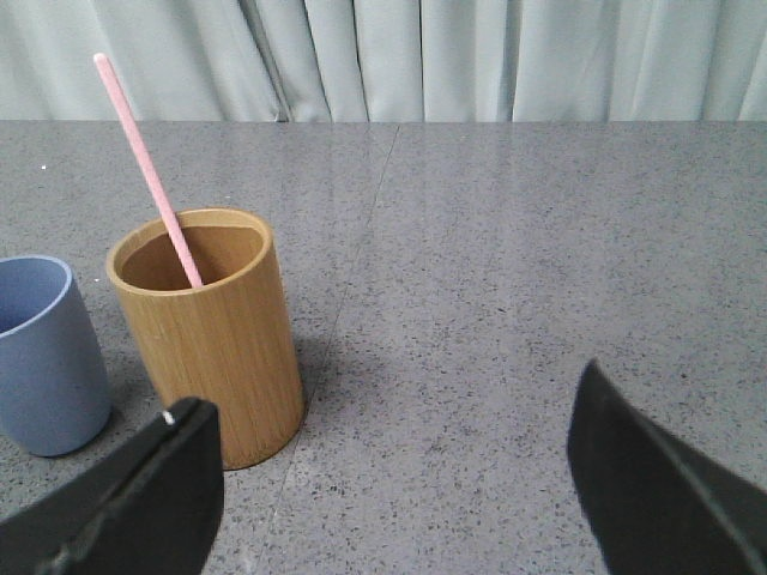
Prompt: Considering only down and up in the image, which one brings the gripper closer to the chopstick at [146, 168]?
Response: up

Prompt: In the direction the gripper is pointing, would moving 40 centimeters leave the fingertips short of the chopstick at [146, 168]?
Response: no

Prompt: Does the bamboo holder at [210, 347] need to move down or up in the image so that it reaches the chopstick at [146, 168]?
Response: up

Prompt: Would 30 centimeters of travel straight ahead put the fingertips further forward than the bamboo holder at [210, 347]?
Response: yes

Prompt: With the gripper camera fixed, should the bamboo holder at [210, 347] be shifted right or left to centre it horizontally?
Response: right

Prompt: Would you say the chopstick at [146, 168] is to the right of my fingertips?
Response: no

